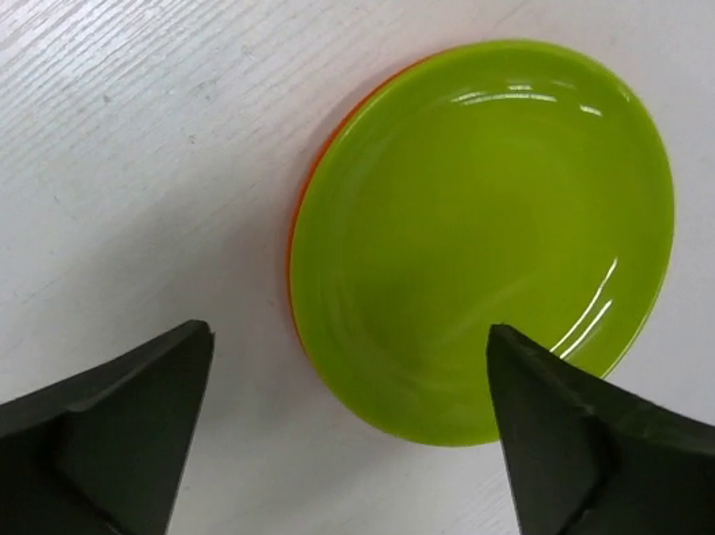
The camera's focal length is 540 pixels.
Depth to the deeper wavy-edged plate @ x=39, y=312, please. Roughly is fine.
There isn't a deeper wavy-edged plate in this view.

